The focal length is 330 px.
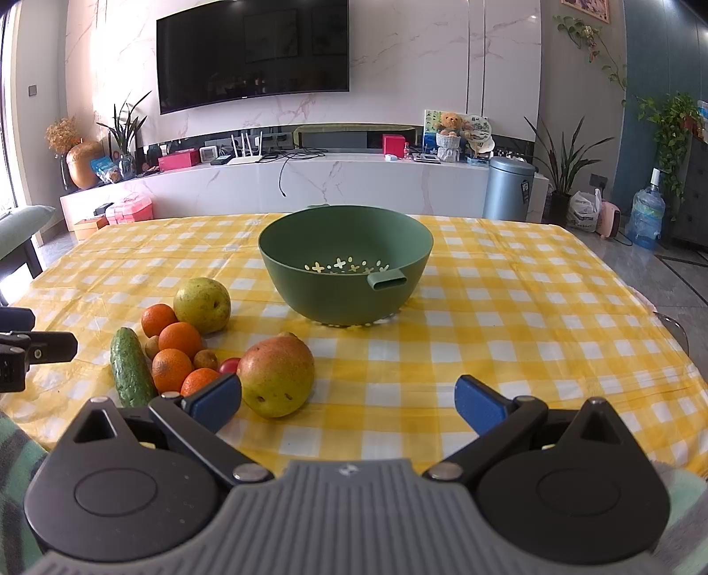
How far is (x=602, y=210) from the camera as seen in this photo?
1.657 m

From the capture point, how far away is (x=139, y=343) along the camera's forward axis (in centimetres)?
30.2

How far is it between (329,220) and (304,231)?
3.8cm

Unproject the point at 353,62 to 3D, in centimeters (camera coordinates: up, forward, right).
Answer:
(135.7, 156.7, 2.5)

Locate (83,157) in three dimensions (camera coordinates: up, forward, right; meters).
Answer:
(1.002, 1.631, -1.894)

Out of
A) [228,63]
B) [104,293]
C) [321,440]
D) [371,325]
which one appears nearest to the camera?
[321,440]

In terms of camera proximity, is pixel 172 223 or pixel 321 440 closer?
pixel 321 440

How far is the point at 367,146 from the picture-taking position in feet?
6.248

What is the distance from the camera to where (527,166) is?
142.4cm

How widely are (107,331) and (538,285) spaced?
59.9cm

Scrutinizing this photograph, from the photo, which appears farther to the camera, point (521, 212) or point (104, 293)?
point (521, 212)

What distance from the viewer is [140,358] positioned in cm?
26.9

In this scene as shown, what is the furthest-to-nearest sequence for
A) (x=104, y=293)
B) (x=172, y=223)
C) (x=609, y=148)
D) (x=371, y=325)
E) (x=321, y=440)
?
(x=609, y=148)
(x=172, y=223)
(x=104, y=293)
(x=371, y=325)
(x=321, y=440)

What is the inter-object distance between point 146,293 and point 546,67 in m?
2.356

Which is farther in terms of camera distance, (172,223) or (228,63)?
(228,63)

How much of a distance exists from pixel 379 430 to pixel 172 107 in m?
2.233

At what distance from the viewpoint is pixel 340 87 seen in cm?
159.5

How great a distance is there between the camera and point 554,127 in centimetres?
165.3

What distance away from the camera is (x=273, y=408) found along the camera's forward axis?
23.3 centimetres

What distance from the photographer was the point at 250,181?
1750 mm

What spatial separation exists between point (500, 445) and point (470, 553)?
3.5cm

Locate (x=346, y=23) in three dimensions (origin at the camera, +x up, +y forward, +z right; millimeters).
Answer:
(1504, 1360, -15)

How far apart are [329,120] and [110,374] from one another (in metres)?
1.891
